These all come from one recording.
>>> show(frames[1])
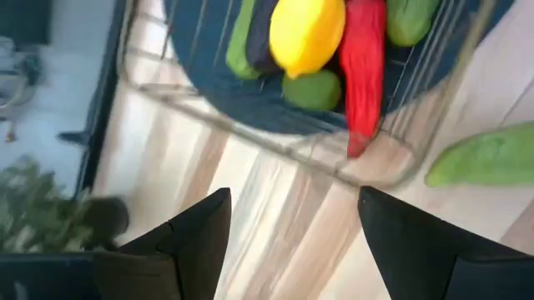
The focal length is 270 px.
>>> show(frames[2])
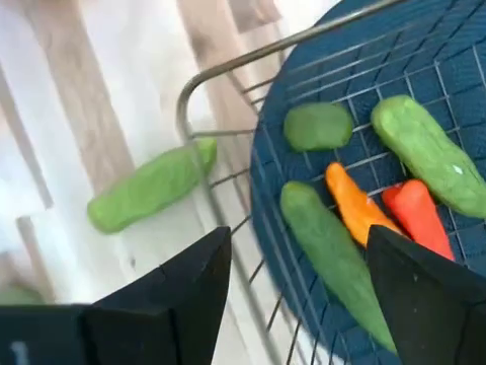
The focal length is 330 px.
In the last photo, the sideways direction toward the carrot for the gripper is right.
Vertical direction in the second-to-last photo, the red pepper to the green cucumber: down.
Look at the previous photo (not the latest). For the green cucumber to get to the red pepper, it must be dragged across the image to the left.
